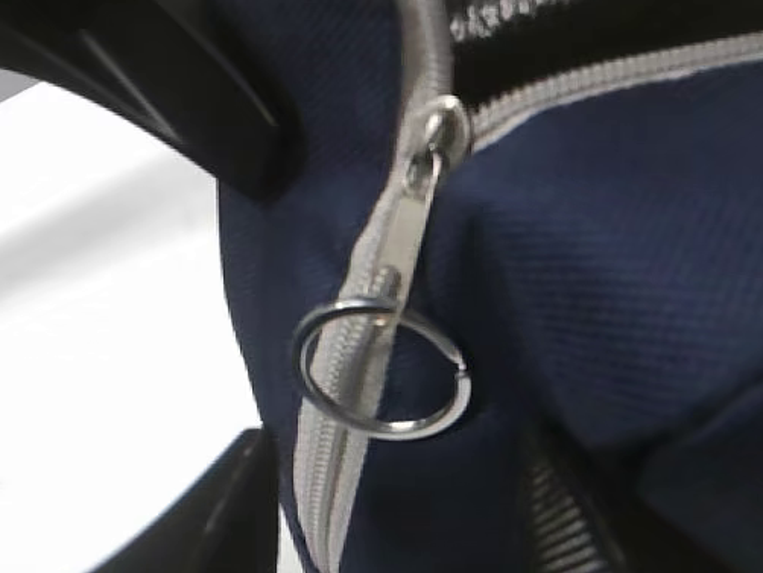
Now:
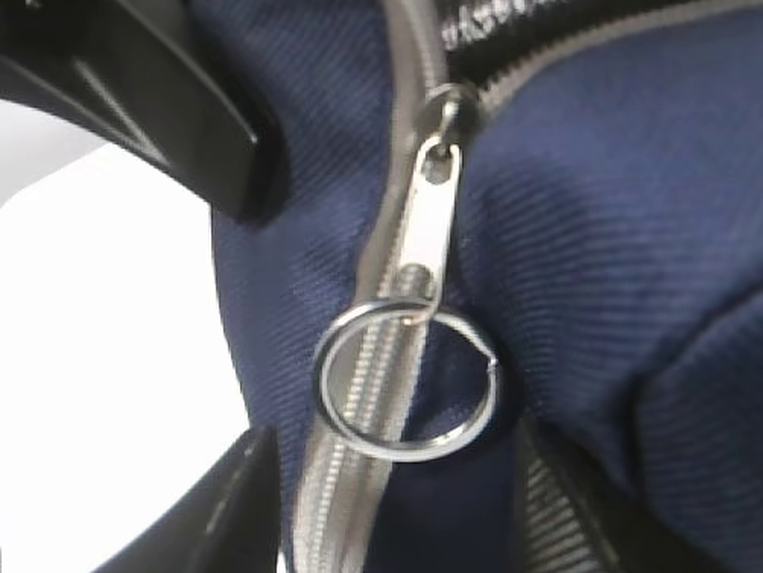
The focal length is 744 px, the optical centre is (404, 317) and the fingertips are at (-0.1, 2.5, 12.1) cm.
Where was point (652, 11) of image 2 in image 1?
[663, 50]
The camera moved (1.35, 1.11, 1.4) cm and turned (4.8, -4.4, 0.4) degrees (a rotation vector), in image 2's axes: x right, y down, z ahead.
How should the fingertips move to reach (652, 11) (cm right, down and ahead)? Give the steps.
In image 1: (663, 50)
Lens distortion: small
Corrected for the turn = (663, 50) rotated by (-4.8, 4.4, -0.4) degrees = (719, 110)
Disparity in y = 110 − 11 = 99 px
Pixels from centre = 110 − 317 = -207 px
Depth = (focal length × move down − pixels from centre × move ahead) / disparity = (744 × 1.11 − (-207) × 1.4) / 99 = (825.84 − (-289.8)) / 99 = 1115.64 / 99 = 11.3 cm
Right of the camera = (x − centre x) × depth / focal length = (652 − 404) × 11.3 / 744 = 3.8 cm
Down from the camera = (y − centre y) × depth / focal length = (11 − 317) × 11.3 / 744 = -4.6 cm
Offset = (right, down, depth) − fingertips = (3.8, -4.6, 11.3) − (-0.1, 2.5, 12.1) = (3.9, -7.1, -0.8) cm
Between the fingers? no
